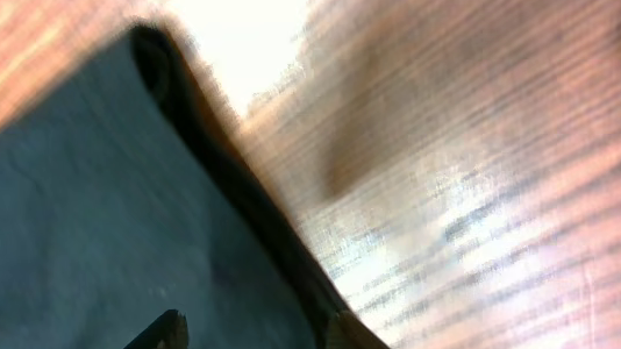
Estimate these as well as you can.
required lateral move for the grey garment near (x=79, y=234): left
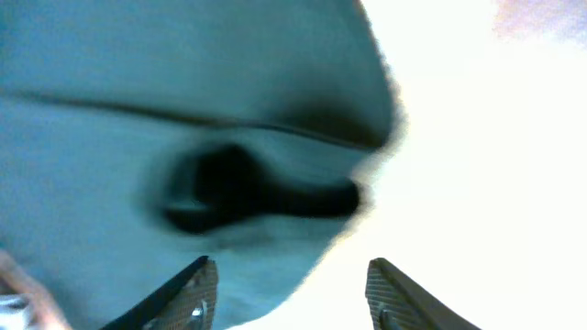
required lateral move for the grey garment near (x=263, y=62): left
